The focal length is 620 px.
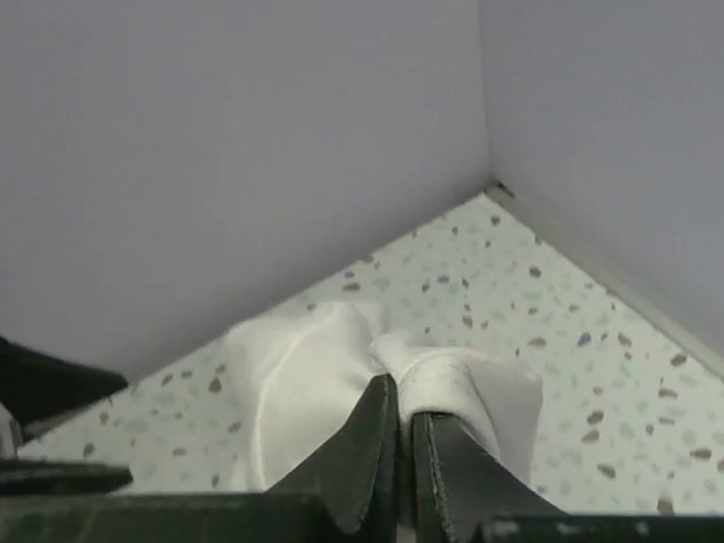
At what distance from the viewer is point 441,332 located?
0.747 meters

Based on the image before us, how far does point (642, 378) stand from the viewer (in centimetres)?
63.9

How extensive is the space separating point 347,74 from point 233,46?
0.459ft

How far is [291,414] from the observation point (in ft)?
0.545

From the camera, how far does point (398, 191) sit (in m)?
0.883

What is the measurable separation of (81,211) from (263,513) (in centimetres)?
71.7

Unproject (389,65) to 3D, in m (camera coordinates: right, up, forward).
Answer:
(0.035, 0.249, 0.768)

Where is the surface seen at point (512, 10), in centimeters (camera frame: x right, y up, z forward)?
(17.5, 30.3, 72.7)

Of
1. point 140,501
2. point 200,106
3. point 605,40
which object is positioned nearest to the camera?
point 140,501

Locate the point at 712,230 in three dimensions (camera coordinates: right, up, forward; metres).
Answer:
(0.346, 0.041, 0.588)

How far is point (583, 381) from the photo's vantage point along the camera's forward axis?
2.146ft

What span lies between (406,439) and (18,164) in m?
0.638

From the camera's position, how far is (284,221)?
81.4 centimetres

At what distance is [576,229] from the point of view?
0.799 metres

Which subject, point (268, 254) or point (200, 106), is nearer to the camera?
point (200, 106)

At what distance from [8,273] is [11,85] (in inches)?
7.85

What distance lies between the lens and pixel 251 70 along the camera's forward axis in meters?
0.692

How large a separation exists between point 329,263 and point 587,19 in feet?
1.477

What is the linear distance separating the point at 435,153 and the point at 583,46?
0.904 feet

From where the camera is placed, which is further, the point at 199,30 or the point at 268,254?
the point at 268,254

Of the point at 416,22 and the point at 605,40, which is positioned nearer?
the point at 605,40

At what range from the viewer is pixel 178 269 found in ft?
2.552

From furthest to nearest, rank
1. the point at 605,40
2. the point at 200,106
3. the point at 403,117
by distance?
1. the point at 403,117
2. the point at 200,106
3. the point at 605,40
